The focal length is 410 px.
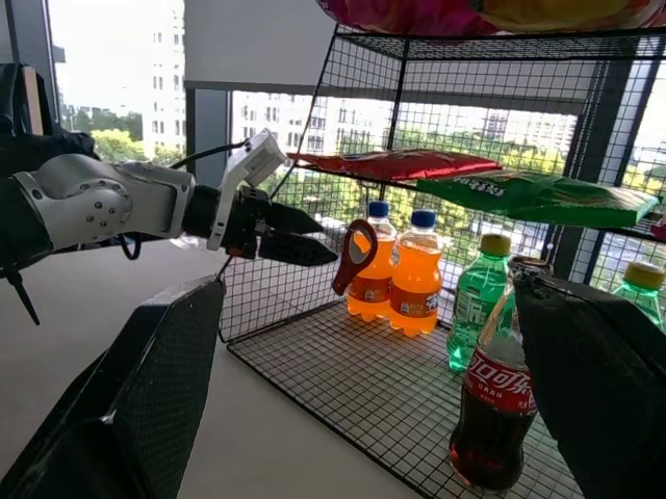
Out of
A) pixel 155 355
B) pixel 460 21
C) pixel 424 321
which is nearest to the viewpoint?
pixel 155 355

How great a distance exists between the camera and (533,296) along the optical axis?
3.53 inches

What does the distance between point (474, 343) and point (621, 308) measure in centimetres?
36.3

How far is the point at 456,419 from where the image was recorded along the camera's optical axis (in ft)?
1.257

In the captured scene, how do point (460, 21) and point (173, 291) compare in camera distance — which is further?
point (460, 21)

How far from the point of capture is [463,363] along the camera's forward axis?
43.1 centimetres

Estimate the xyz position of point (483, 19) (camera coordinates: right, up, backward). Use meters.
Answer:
(0.136, 0.206, -0.360)

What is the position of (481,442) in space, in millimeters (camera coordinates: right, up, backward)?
(111, -141, -300)

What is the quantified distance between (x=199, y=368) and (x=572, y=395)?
7.2 cm

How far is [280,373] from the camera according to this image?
1.378 ft

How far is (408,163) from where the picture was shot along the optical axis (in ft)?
1.223

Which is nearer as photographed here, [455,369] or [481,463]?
[481,463]

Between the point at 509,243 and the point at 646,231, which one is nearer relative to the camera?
the point at 646,231

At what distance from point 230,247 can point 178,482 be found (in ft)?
1.055

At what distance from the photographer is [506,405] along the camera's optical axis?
0.283 metres

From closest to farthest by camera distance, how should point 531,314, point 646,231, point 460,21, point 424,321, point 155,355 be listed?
point 155,355
point 531,314
point 646,231
point 460,21
point 424,321

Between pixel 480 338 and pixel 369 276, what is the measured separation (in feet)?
0.690

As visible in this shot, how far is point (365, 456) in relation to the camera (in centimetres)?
33.3

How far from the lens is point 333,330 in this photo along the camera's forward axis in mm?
516

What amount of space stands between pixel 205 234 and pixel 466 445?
277 mm

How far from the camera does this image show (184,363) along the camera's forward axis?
77 mm

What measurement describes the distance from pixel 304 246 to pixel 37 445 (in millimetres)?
349

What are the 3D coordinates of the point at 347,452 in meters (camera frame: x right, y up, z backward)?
(0.014, -0.166, -0.336)
